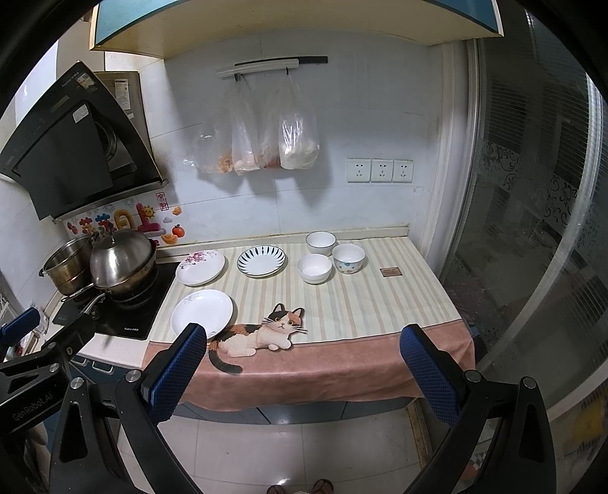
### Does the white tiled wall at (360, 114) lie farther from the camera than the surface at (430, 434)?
nope

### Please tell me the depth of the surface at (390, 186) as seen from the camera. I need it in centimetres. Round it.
82

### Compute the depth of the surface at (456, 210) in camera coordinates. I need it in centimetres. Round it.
70

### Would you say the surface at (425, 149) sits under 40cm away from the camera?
nope

